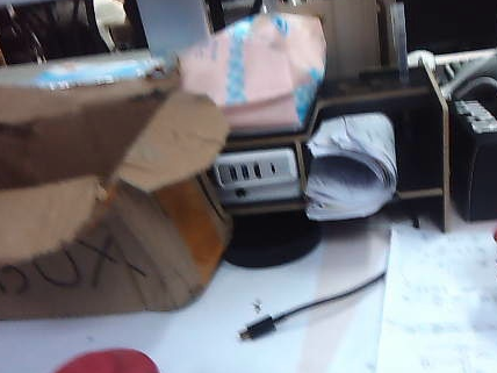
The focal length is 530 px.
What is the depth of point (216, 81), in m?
0.454
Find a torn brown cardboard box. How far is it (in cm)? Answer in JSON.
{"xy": [80, 210], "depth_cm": 32.0}
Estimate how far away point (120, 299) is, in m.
0.429
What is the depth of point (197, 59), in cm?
46.1
